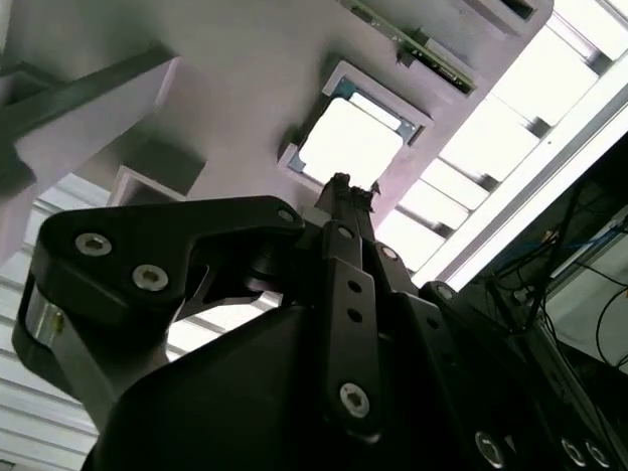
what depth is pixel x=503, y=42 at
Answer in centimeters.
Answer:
18.9 cm
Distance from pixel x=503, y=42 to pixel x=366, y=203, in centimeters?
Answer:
11.2 cm
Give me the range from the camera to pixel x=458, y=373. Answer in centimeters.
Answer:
8.0 cm
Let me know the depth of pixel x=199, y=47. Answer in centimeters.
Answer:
19.3 cm
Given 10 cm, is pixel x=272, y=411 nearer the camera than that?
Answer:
yes
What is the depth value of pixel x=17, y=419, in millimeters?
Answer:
374 mm
